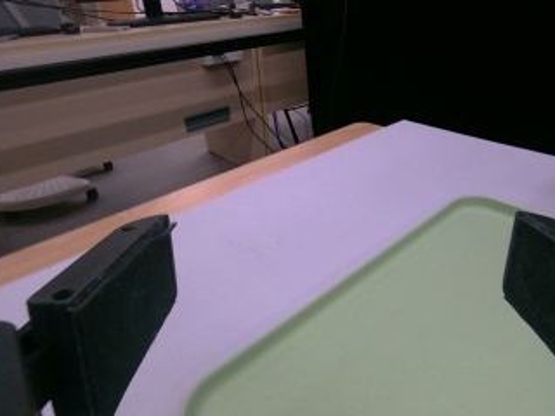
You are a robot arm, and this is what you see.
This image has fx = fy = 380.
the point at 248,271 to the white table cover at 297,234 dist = 0.072 meters
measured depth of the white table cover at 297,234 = 0.396 meters
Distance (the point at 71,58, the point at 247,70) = 0.637 meters
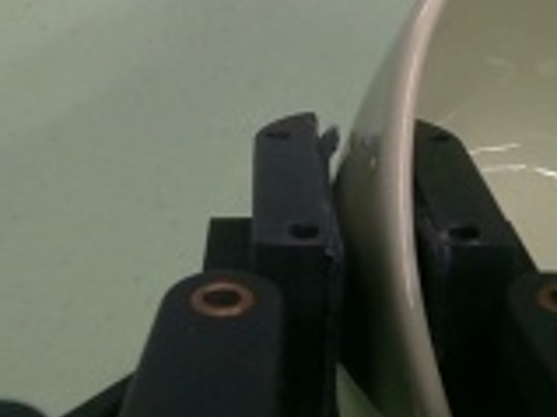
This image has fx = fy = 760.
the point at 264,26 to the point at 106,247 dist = 0.060 meters
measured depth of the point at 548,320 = 0.066 meters
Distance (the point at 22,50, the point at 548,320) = 0.114 meters
